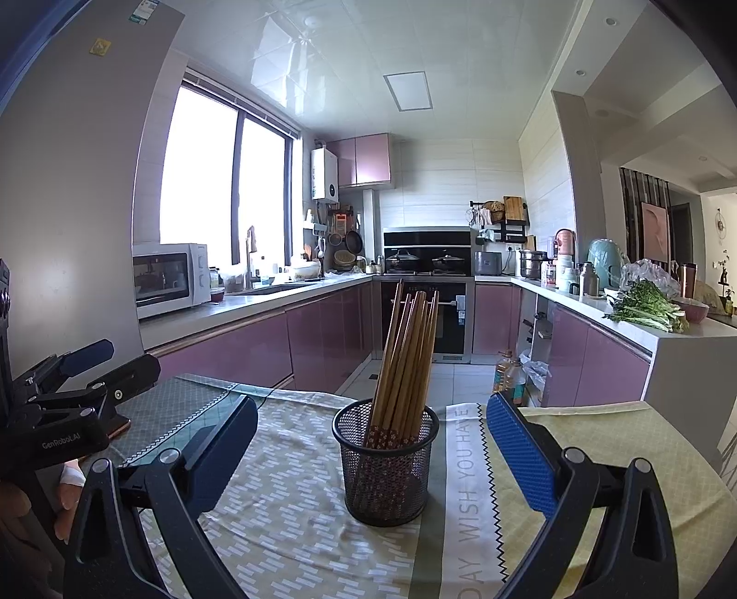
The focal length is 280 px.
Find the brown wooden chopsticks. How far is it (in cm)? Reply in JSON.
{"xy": [408, 350], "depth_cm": 26.8}
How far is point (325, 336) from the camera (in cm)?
168.6
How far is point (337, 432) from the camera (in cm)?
20.9
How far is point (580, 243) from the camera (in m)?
1.377
